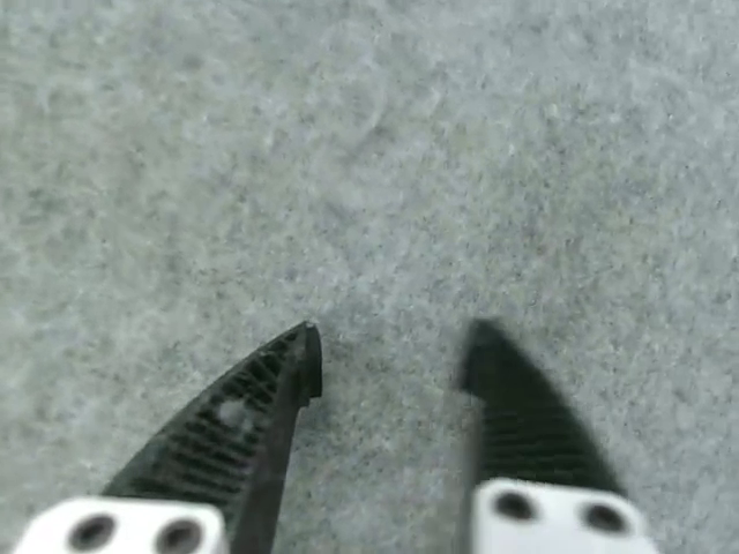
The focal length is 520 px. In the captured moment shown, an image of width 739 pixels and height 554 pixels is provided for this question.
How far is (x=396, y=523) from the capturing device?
0.144m

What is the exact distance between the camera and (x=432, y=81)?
14.6cm

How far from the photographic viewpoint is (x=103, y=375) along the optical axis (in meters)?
0.127

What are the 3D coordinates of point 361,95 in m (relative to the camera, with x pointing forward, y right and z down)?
(0.141, 0.000, -0.048)

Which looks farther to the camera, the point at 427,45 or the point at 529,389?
the point at 427,45

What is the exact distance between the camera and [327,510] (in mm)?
140

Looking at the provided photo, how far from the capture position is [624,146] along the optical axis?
16.1cm

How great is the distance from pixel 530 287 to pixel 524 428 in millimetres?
62

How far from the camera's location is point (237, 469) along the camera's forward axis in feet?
0.280

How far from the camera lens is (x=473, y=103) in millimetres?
148

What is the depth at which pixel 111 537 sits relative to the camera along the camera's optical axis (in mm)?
69

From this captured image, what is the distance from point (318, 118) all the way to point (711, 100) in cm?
12.8

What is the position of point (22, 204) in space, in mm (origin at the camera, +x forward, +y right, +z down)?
(123, -79, -16)

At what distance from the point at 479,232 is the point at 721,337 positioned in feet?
0.298

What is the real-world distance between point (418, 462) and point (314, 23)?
0.121 metres

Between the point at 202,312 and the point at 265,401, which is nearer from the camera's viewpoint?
the point at 265,401

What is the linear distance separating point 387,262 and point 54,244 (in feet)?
0.267

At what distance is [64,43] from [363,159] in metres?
0.077

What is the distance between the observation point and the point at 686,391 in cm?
16.6

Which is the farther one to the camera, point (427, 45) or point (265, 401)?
point (427, 45)

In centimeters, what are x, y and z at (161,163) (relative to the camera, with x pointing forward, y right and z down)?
(13.0, -5.0, -2.7)
